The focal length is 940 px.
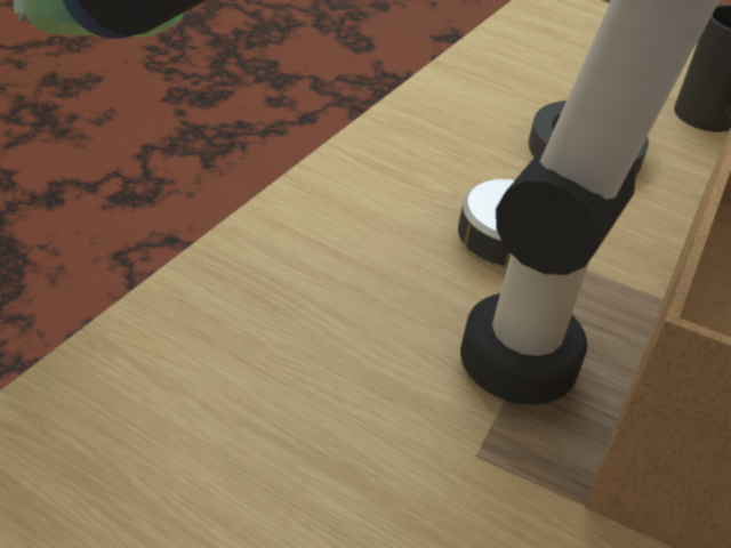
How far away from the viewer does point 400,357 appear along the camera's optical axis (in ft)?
2.262

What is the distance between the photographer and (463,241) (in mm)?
788

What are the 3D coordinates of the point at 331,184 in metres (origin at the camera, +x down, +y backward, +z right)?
(-0.080, -0.841, -0.030)

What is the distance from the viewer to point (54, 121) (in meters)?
2.150

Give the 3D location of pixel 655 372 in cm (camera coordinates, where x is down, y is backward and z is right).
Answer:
(5.4, -51.6, 15.9)

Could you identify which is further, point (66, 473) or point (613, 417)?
point (613, 417)

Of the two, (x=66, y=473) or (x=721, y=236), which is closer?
(x=66, y=473)

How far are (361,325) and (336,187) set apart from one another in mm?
174

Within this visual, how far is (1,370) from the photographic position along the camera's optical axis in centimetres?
158.7

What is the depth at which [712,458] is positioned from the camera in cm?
53.3

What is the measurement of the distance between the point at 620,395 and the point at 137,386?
34.4 cm

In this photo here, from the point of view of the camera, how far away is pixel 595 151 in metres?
0.537

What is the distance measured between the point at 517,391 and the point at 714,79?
0.467 m

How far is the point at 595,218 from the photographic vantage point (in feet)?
1.811

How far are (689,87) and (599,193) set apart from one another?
47.3 cm

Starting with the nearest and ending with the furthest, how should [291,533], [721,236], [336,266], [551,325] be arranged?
[291,533]
[551,325]
[336,266]
[721,236]

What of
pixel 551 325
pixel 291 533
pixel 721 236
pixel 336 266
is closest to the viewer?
pixel 291 533

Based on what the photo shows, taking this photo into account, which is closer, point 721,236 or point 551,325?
point 551,325

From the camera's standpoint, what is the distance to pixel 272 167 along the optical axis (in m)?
2.099

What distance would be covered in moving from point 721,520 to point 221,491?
0.997ft

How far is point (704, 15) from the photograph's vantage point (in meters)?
0.479

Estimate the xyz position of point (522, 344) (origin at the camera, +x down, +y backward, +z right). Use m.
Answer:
(0.049, -0.648, 0.109)

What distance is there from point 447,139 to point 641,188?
19.0 centimetres
